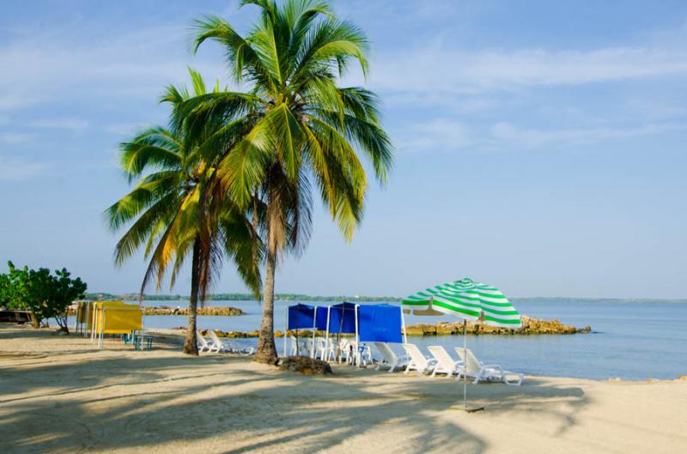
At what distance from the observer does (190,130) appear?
15594 millimetres

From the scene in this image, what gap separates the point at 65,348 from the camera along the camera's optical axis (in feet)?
64.1

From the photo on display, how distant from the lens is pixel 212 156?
1566cm

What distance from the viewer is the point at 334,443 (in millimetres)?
7883

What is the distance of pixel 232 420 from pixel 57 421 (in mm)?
2293

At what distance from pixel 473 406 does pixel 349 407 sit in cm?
230

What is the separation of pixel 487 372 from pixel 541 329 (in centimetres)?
4630

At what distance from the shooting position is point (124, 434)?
25.6 feet

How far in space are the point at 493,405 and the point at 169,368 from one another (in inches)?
296

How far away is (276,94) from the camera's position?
15750mm

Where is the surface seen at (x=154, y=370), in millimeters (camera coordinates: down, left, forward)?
(3243, 4283, 14133)

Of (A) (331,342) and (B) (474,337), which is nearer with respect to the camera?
(A) (331,342)

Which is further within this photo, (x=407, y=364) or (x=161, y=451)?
(x=407, y=364)

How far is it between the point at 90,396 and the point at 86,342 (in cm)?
1410

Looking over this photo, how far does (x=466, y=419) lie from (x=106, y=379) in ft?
23.1

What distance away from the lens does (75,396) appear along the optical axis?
10070 mm

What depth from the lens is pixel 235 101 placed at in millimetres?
15625

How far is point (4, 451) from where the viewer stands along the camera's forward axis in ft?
22.6

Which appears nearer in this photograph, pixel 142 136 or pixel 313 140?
pixel 313 140

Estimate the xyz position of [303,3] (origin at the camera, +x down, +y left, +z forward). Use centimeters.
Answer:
(-554, 99, 1552)

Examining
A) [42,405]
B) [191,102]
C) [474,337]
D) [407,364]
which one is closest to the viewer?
[42,405]

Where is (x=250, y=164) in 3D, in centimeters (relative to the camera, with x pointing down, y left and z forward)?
(-144, 213, 1431)

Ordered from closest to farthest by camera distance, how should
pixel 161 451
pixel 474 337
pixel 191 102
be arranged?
1. pixel 161 451
2. pixel 191 102
3. pixel 474 337
